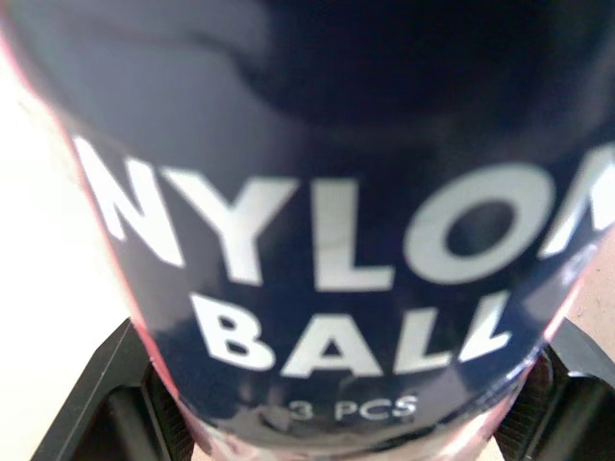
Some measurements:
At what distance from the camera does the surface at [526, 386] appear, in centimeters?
6.3 centimeters.
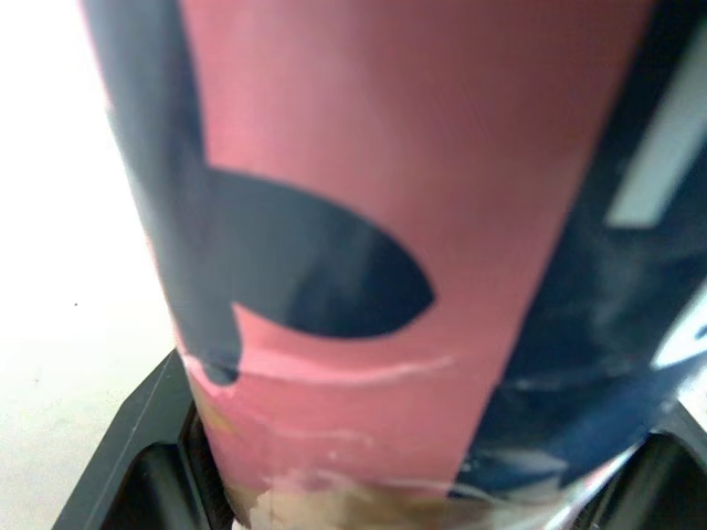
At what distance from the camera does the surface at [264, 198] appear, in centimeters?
4.0 centimeters.
